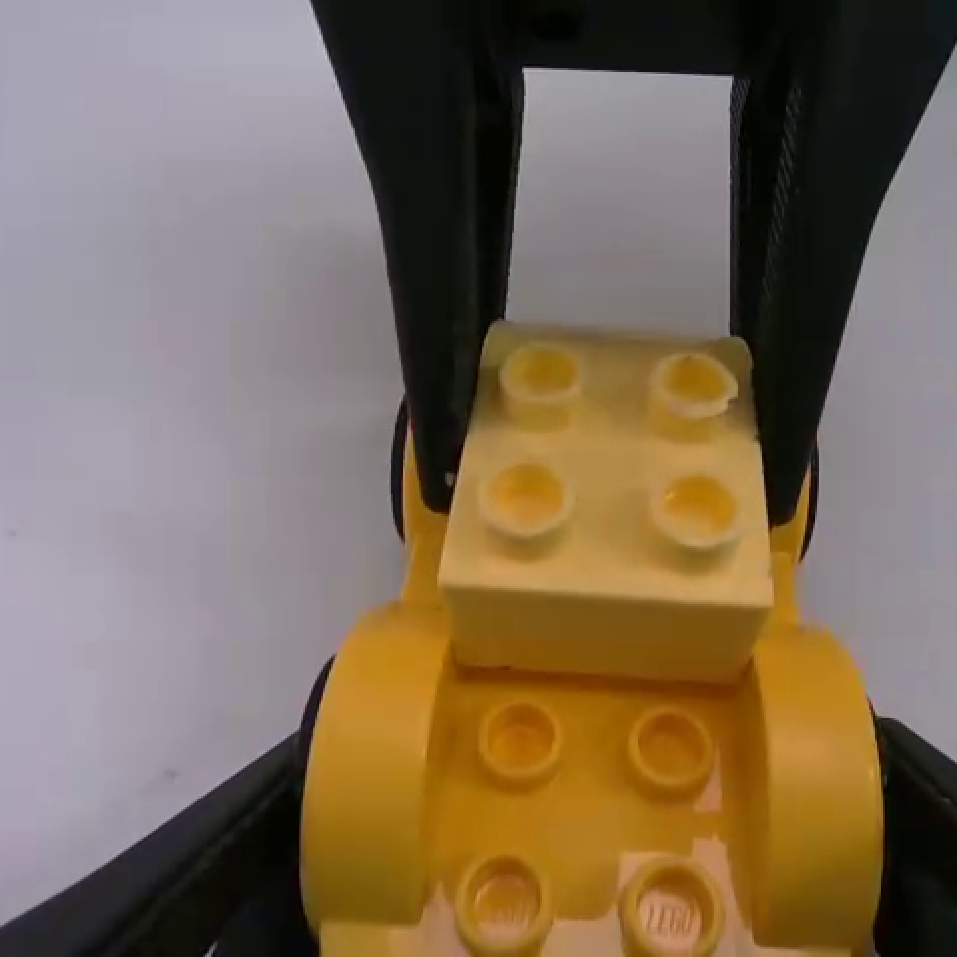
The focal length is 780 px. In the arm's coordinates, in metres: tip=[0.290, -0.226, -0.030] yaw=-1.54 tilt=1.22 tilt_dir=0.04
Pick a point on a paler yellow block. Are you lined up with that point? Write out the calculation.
Paler yellow block: pixel (611, 523)
Spot straight below the gripper: (599, 768)
Gap right in the image ≈ 0.001 m
Gap up in the image ≈ 0.012 m
Image right, in the arm's axes = (cos(yaw), sin(yaw)) = (cos(-1.54), sin(-1.54)) = (0.031, -1.000)
Image up, in the arm's axes = (-sin(yaw), cos(yaw)) = (1.000, 0.031)
Move = gap right × image right + gap up × image up = 0.001 × (0.031, -1.000) + 0.012 × (1.000, 0.031) = (0.012, -0.001) m
Goal = tip + move = (0.290, -0.226) + (0.012, -0.001) = (0.302, -0.227) m
Distance to move = √(0.012² + (-0.001)²) = 0.012 m
Lined up (within 0.02 m)? 0.012 < 0.02, so yes
